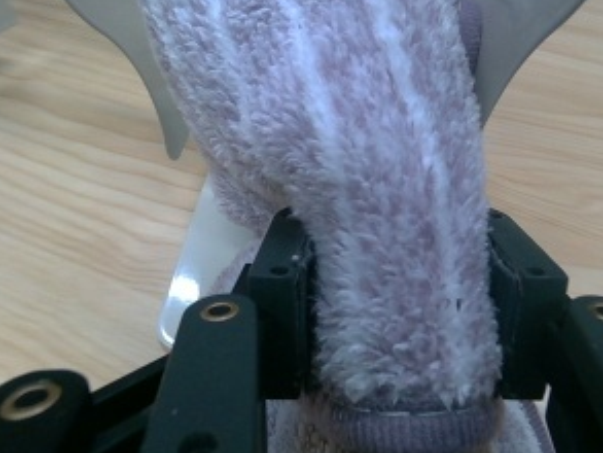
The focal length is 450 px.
500 mm: is the surface at (99, 116) farther than that from the camera?
no
Please determine how far apart the surface at (375, 334) and the surface at (68, 196) are. I need it in mm.
159
distance camera the surface at (68, 196)
I need it in mm.
191
Determine the distance from the surface at (138, 404) to the surface at (581, 190). I need it in mm.
192
